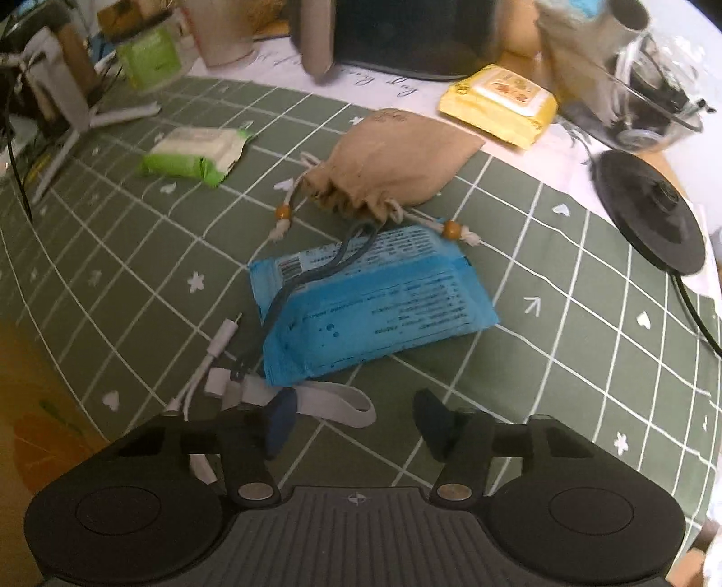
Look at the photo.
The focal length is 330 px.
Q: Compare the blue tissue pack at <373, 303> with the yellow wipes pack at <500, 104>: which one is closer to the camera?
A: the blue tissue pack
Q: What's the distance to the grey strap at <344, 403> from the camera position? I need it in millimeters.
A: The depth is 171 millimeters.
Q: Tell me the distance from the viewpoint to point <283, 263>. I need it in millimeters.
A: The camera is 195 millimeters from point <283, 263>.
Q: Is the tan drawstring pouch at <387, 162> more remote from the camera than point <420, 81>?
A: no
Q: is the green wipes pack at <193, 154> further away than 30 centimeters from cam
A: no
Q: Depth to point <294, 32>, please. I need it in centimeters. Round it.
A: I'd say 31 centimeters.
